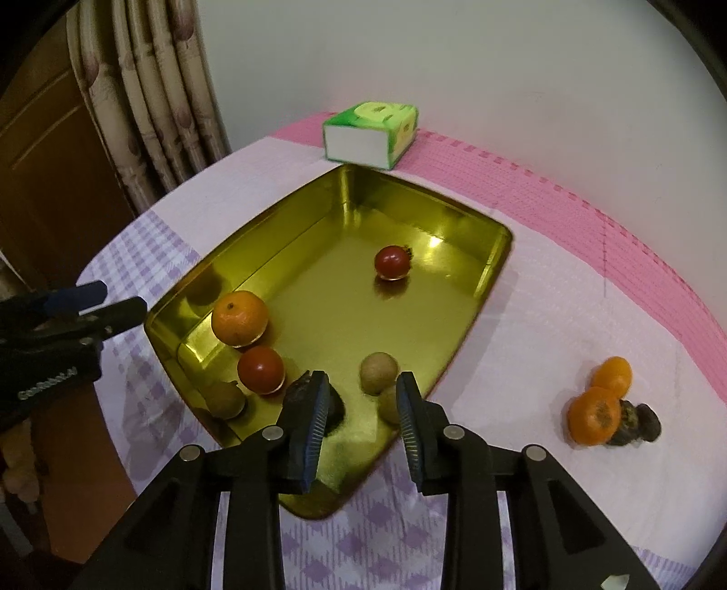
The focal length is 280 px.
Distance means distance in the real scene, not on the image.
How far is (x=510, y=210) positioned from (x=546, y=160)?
0.151 meters

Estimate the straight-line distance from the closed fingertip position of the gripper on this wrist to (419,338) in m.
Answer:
0.080

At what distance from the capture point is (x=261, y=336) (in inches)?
7.93

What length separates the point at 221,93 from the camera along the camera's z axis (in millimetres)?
637

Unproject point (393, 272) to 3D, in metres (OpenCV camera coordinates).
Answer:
(0.024, -0.028, 0.212)

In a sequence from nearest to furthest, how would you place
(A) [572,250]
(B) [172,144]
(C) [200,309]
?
1. (C) [200,309]
2. (A) [572,250]
3. (B) [172,144]

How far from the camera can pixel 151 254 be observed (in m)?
0.265

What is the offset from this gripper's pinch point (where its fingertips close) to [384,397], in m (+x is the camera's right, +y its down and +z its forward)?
(0.012, 0.016, 0.029)

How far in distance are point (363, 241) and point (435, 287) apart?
80 mm

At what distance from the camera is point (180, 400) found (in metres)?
0.172

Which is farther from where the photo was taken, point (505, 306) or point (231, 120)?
point (231, 120)

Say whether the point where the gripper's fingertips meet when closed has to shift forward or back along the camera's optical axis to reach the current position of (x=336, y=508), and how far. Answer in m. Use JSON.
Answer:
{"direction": "back", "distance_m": 0.031}

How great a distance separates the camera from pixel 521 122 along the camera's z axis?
29.8 centimetres

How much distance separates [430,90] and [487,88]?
0.325 ft

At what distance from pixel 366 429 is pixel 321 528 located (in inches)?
2.83

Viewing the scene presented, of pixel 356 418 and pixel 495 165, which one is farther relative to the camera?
pixel 495 165

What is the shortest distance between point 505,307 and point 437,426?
166 mm

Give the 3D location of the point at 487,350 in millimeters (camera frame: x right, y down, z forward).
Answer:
(93, 31, 192)

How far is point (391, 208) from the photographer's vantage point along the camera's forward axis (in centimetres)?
26.4

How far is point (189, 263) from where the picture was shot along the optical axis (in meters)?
0.250

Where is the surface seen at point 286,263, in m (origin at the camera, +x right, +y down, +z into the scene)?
(-0.068, -0.040, 0.241)

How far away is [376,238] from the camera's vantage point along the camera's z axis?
0.256 m

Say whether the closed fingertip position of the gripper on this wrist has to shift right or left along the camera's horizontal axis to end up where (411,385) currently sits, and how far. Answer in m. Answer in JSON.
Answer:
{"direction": "right", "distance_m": 0.018}

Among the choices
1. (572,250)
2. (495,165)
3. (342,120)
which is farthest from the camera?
(495,165)

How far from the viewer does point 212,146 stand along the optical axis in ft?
2.593

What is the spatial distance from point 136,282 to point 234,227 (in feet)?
0.445
